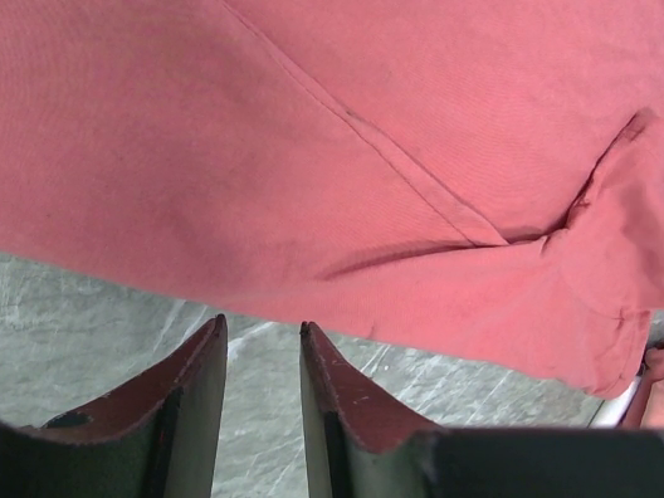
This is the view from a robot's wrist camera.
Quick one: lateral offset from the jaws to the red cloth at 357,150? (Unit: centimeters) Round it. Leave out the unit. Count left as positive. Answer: -4
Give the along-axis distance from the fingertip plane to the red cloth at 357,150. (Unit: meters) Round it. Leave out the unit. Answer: 0.11
